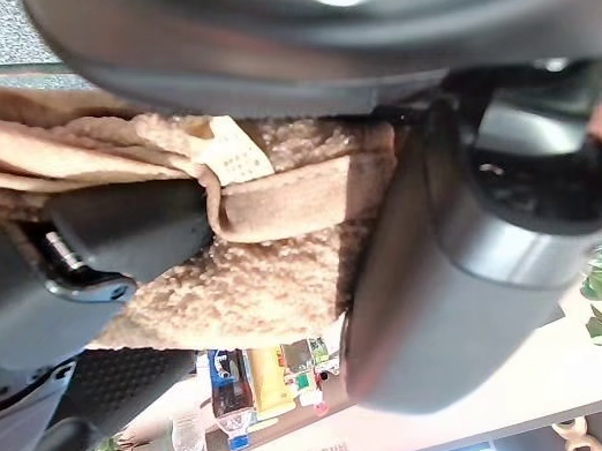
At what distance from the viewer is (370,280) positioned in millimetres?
83

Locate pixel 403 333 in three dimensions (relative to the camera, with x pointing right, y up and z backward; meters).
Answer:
(0.022, -0.023, -0.074)

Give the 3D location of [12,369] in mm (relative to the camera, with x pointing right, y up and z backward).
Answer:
(-78, -39, -99)

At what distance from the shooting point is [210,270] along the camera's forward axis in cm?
10.0

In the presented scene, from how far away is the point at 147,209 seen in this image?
94 mm

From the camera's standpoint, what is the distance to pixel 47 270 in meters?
0.088

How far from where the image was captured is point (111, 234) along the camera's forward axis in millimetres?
93

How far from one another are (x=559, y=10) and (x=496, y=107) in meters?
0.013

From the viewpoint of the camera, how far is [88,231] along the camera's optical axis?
3.64 inches

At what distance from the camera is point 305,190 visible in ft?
0.279

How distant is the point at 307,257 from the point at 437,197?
44mm

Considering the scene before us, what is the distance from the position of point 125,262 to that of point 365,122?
0.071 metres

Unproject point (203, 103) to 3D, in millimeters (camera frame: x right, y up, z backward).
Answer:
(-17, 22, -64)

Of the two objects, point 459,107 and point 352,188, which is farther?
point 352,188

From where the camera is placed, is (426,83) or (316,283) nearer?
(426,83)

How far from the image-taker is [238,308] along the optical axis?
3.94 inches

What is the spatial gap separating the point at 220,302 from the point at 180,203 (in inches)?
1.17

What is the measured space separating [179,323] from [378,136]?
7.8cm

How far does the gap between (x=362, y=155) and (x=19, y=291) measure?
8.6 cm

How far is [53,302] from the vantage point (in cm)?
8.9
